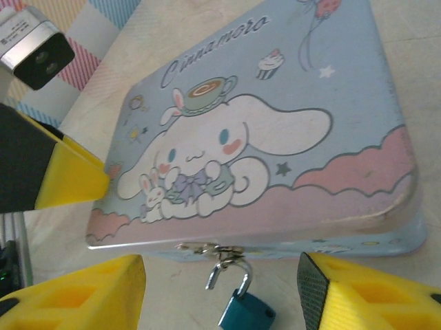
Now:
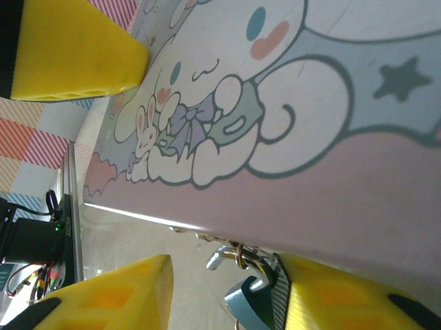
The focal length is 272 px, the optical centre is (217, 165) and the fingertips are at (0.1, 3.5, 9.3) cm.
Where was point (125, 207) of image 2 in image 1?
[145, 240]
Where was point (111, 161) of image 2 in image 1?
[120, 212]
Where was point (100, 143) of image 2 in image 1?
[101, 201]
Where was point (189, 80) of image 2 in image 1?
[184, 160]
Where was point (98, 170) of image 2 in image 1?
[103, 221]
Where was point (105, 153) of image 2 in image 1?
[110, 208]
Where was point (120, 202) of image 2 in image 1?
[140, 237]
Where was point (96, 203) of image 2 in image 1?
[109, 244]
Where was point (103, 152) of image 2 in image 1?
[106, 207]
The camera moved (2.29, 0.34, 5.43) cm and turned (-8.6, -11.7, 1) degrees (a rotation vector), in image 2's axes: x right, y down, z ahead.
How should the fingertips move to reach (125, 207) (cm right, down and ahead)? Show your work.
Match in image 1: (145, 240)
Lens distortion: small
With the camera's turn undone = (145, 240) rotated by (8.6, 11.7, -1) degrees = (204, 196)
Disparity in x = 204 - 125 = 79 px
Pixels from centre = 204 - 217 = -13 px
Depth = (focal length * move right - pixels from centre * move ahead) / disparity = (272 * 2.29 - (-13) * 5.43) / 79 = (622.88 - (-70.59)) / 79 = 693.47 / 79 = 8.8 cm
Right of the camera = (x - centre x) * depth / focal length = (125 - 217) * 8.8 / 272 = -3.0 cm
Down from the camera = (y - centre y) * depth / focal length = (207 - 165) * 8.8 / 272 = 1.4 cm
From the fingertips = (right, down, depth) - fingertips = (-3.0, 1.4, 8.8) - (0.1, 3.5, 9.3) = (-3.1, -2.1, -0.5) cm
Between the fingers? no
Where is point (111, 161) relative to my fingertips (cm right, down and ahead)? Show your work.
Match in image 1: (120, 212)
Lens distortion: small
With the camera's turn undone = (120, 212) rotated by (8.6, 11.7, -1) degrees = (181, 170)
Disparity in x = 181 - 111 = 70 px
Pixels from centre = 181 - 217 = -36 px
Depth = (focal length * move right - pixels from centre * move ahead) / disparity = (272 * 2.29 - (-36) * 5.43) / 70 = (622.88 - (-195.48)) / 70 = 818.36 / 70 = 11.7 cm
Right of the camera = (x - centre x) * depth / focal length = (111 - 217) * 11.7 / 272 = -4.6 cm
Down from the camera = (y - centre y) * depth / focal length = (161 - 165) * 11.7 / 272 = -0.2 cm
From the fingertips = (right, down, depth) - fingertips = (-4.6, -0.2, 11.7) - (0.1, 3.5, 9.3) = (-4.7, -3.7, 2.4) cm
Between the fingers? no
